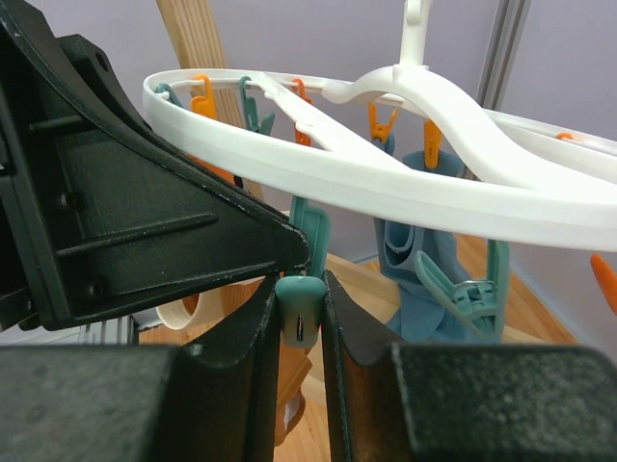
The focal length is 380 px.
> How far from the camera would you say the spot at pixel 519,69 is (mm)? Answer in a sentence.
The spot at pixel 519,69 sits 600 millimetres from the camera.
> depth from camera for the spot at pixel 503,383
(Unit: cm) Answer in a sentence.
The spot at pixel 503,383 lies at roughly 3.2 centimetres from the camera.
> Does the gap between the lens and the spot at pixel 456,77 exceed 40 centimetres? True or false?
True
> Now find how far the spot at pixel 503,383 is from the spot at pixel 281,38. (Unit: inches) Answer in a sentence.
The direct distance between the spot at pixel 281,38 and the spot at pixel 503,383 works out to 21.1 inches.
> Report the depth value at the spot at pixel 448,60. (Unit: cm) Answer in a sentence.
The camera is separated from the spot at pixel 448,60 by 60.3 centimetres.
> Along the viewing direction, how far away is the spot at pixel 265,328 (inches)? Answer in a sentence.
Seen from the camera, the spot at pixel 265,328 lies at a depth of 3.5 inches.
